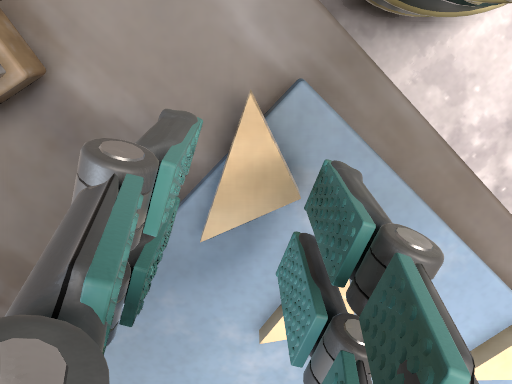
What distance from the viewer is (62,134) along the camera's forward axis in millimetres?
175

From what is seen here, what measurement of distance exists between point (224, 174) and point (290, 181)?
27mm

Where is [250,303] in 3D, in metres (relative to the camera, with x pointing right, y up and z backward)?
(-0.003, -0.056, -0.201)

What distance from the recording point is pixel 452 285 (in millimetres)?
197

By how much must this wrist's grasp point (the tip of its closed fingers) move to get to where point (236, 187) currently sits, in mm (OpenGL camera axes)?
(-4, 13, -36)

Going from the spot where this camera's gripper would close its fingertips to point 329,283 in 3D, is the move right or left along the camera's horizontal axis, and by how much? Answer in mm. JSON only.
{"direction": "right", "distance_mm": 27}

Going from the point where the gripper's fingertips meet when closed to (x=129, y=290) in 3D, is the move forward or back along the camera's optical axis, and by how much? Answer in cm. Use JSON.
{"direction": "back", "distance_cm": 2.5}

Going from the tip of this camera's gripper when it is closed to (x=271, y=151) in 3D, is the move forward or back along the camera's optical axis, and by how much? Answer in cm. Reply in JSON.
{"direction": "forward", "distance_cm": 3.0}

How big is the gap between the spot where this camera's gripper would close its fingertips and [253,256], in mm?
64

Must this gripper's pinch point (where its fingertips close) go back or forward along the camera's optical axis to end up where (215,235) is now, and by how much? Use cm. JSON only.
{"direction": "forward", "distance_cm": 4.5}

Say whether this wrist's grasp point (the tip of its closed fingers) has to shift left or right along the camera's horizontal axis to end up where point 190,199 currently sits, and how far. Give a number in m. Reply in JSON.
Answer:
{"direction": "left", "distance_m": 0.025}

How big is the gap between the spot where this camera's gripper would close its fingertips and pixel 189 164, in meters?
0.028

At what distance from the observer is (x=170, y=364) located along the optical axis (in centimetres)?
21.7

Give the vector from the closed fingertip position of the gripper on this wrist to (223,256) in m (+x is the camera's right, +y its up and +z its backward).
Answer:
(-0.011, -0.020, -0.061)

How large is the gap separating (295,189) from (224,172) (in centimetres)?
3.0

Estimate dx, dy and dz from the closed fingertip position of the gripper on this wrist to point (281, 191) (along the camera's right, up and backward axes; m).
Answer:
(0.015, 0.011, -0.037)

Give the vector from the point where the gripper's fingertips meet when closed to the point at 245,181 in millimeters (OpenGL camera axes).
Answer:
(0, 15, -35)

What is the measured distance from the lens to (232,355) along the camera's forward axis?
0.215 m

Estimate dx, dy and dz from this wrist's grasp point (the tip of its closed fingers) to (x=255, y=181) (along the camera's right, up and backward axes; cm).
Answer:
(0.4, 1.5, -3.5)

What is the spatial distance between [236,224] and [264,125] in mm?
45
